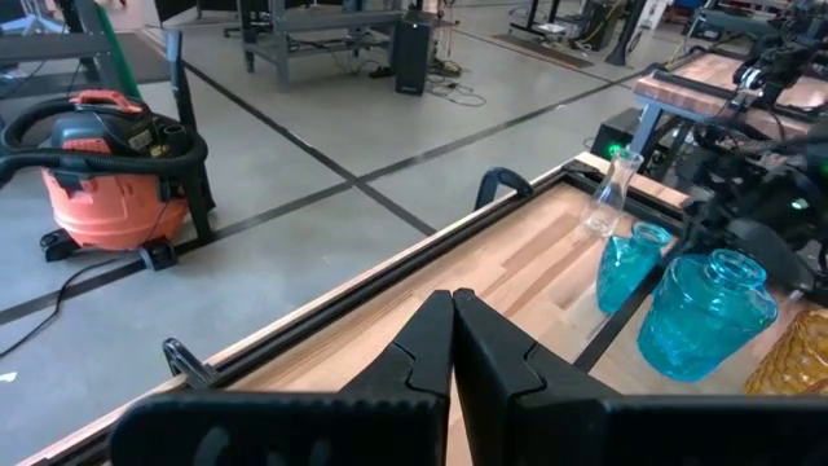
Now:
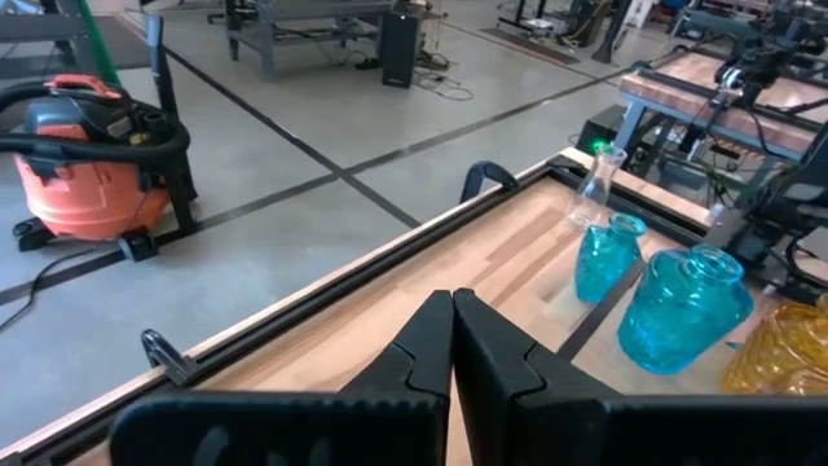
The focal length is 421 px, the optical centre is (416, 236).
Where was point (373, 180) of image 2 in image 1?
[387, 188]
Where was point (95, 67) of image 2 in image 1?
[117, 83]
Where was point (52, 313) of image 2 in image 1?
[76, 323]
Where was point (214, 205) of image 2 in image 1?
[231, 214]
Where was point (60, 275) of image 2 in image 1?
[84, 284]
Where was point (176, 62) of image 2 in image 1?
[194, 76]
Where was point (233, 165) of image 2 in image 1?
[250, 174]
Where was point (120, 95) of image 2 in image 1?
[141, 108]
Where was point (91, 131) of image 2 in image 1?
[113, 144]
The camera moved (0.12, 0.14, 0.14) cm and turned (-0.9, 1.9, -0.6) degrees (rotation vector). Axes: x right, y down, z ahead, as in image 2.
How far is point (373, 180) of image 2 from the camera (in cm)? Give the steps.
Same point in image 1: (387, 188)
Lens distortion: small
With the camera's turn undone = (387, 188) rotated by (0.9, -1.9, 0.6) degrees = (373, 181)
Parallax in y = 181 - 180 = 1 px, too small to triangulate
Depth by eye ~ 241.8 cm
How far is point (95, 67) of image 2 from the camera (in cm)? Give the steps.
Same point in image 1: (117, 83)
Lens distortion: small
With the camera's turn undone = (117, 83) rotated by (0.9, -1.9, 0.6) degrees = (95, 68)
Parallax in y = 68 - 67 = 1 px, too small to triangulate
Depth by eye ~ 240.2 cm
